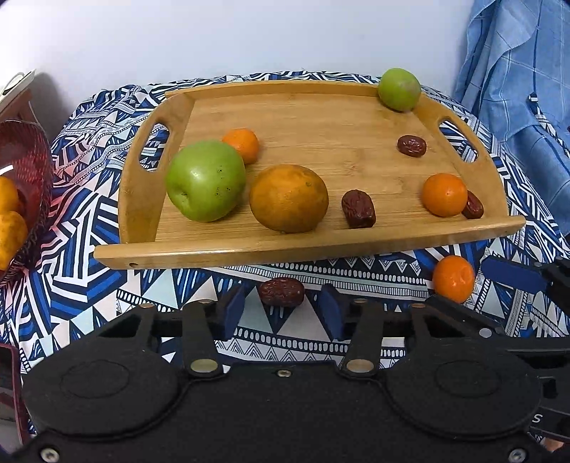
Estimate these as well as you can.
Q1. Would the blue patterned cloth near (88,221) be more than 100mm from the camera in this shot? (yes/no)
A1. Yes

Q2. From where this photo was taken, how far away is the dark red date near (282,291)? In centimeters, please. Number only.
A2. 16.0

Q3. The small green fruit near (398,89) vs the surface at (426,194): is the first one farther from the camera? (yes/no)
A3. Yes

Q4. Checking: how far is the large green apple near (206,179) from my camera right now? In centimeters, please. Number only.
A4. 15.8

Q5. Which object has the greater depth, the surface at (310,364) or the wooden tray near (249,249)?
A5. wooden tray near (249,249)

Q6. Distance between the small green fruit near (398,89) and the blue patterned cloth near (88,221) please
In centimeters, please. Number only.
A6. 38.1

